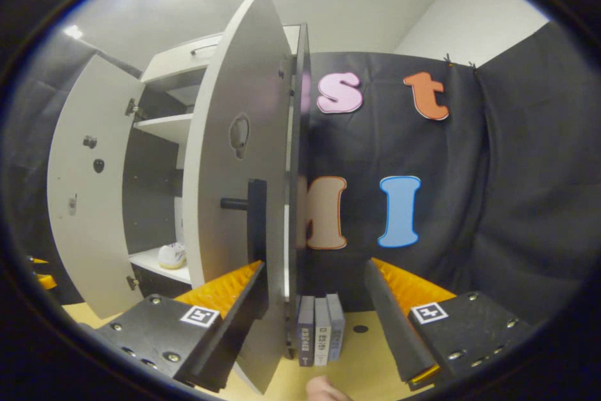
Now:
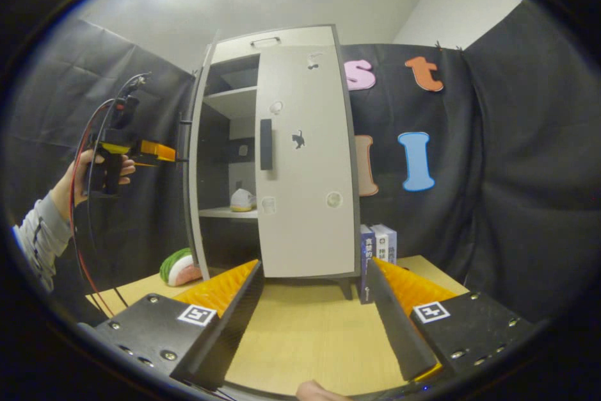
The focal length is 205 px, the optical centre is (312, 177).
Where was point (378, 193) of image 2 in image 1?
[345, 247]
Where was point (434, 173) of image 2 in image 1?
[419, 228]
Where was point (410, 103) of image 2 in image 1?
[403, 134]
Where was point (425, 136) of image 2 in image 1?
[415, 182]
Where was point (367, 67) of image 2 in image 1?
[354, 83]
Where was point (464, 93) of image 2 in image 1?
[473, 125]
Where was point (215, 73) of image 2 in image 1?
[154, 91]
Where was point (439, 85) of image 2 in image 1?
[443, 112]
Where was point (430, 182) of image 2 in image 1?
[412, 238]
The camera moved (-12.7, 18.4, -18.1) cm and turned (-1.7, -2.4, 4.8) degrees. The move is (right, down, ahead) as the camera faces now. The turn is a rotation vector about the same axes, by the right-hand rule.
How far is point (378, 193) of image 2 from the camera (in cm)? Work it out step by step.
Match in image 1: (345, 247)
Lens distortion: too large to triangulate
Depth by eye: about 92.7 cm
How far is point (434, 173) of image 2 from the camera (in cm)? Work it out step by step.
Match in image 1: (419, 228)
Lens distortion: too large to triangulate
Depth by eye: about 86.9 cm
